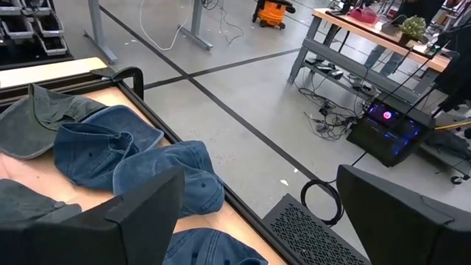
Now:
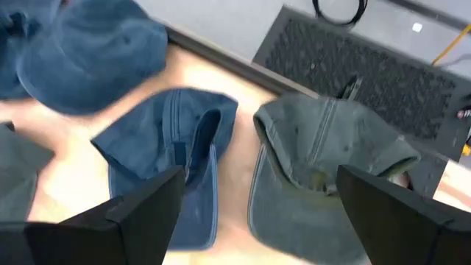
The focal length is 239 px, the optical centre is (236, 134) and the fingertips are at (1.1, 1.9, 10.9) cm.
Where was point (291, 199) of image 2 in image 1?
out of view
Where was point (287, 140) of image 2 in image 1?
out of view
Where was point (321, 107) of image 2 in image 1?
out of view
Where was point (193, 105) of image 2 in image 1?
[226, 250]
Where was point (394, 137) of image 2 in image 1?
out of view
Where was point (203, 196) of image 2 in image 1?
out of view
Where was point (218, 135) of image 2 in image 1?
out of view
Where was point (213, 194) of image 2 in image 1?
out of view
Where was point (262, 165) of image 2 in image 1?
out of view
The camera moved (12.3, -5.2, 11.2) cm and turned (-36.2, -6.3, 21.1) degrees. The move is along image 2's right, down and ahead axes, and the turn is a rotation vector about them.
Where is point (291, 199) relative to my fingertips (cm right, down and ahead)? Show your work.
In image 1: out of view, so can't triangulate
Depth by eye ≈ 32.1 cm
Right of the camera = (x - centre x) · depth / focal length = (291 - 236) · 32.1 / 239 = 7.4 cm
Down from the camera = (y - centre y) · depth / focal length = (199 - 134) · 32.1 / 239 = 8.7 cm
Offset = (right, down, depth) - fingertips = (7.4, 8.7, 32.1) - (1.1, 1.9, 10.9) = (6.3, 6.8, 21.2) cm
Is that point where the fingertips would close? no
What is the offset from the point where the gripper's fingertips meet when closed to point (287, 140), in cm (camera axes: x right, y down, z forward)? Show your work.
In image 1: out of view, so can't triangulate
Depth by eye ≈ 31.9 cm
Right of the camera = (x - centre x) · depth / focal length = (287 - 236) · 31.9 / 239 = 6.8 cm
Down from the camera = (y - centre y) · depth / focal length = (140 - 134) · 31.9 / 239 = 0.8 cm
Offset = (right, down, depth) - fingertips = (6.8, 0.8, 31.9) - (1.1, 1.9, 10.9) = (5.7, -1.1, 21.0) cm
Is that point where the fingertips would close? no
